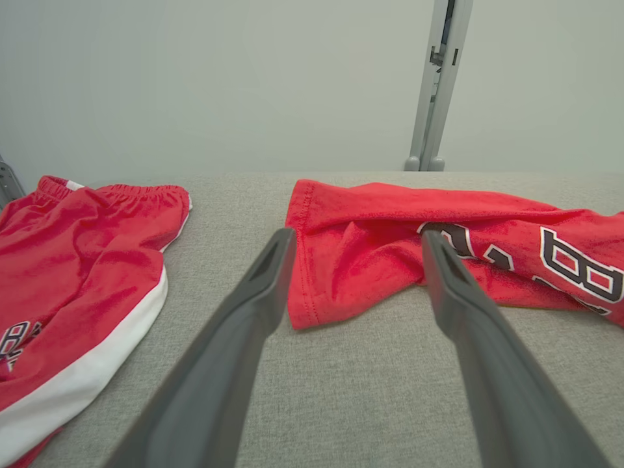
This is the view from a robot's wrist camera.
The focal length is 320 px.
I want to know how far the surface at (487,325) is from the camera. I need it in mm.

68

Can you tell how far the surface at (47,223) is from the camera, in mm?

278

Is the surface at (169,342) less than 100 millimetres out from the lens?

no

